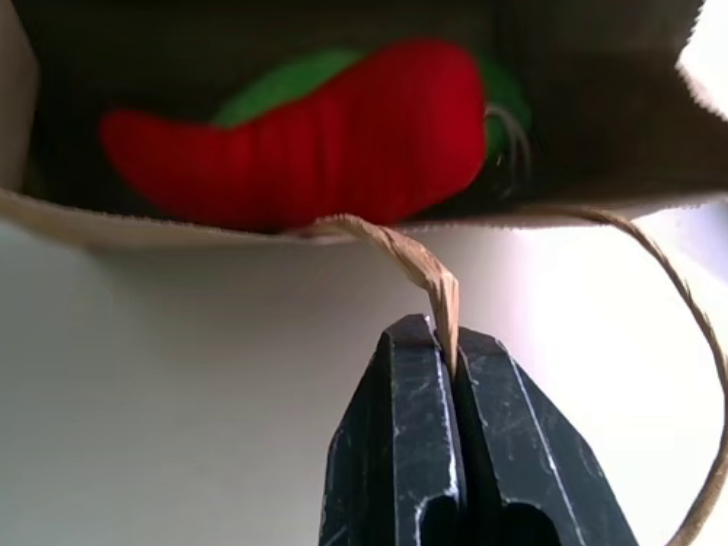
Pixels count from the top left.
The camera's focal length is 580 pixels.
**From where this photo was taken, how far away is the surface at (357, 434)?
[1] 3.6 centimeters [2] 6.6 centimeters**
2

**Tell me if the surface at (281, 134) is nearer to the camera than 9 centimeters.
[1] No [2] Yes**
1

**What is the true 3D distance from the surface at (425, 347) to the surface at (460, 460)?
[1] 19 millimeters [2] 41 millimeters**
1

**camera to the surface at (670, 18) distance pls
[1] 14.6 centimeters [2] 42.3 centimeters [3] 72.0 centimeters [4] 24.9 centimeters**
1

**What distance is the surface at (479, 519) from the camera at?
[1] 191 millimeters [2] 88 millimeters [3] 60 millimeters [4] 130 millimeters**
3

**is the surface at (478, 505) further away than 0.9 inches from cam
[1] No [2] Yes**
2

